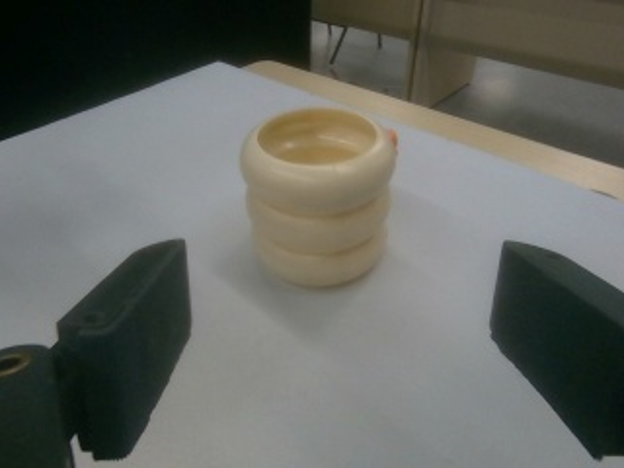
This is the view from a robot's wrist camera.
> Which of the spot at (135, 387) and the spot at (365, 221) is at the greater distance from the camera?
The spot at (365, 221)
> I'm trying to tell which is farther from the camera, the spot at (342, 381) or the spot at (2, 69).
The spot at (2, 69)
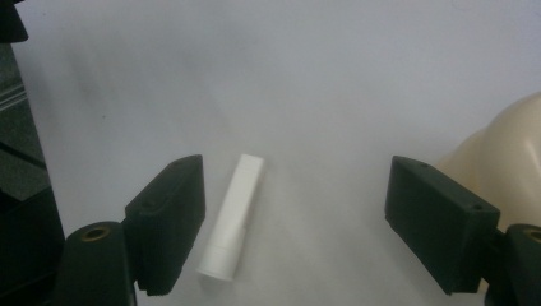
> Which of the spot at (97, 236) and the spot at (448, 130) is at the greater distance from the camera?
The spot at (448, 130)
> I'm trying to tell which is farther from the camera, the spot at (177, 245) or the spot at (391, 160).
The spot at (391, 160)
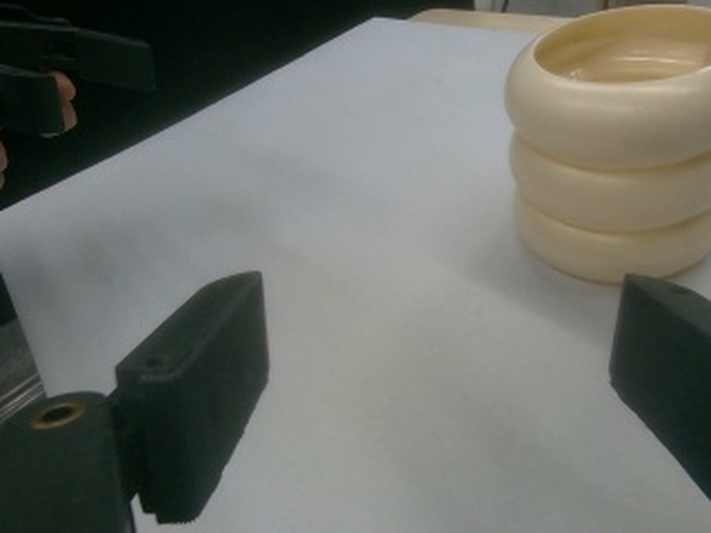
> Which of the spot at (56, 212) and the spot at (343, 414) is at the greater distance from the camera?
The spot at (56, 212)
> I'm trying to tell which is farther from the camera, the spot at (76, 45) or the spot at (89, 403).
The spot at (76, 45)
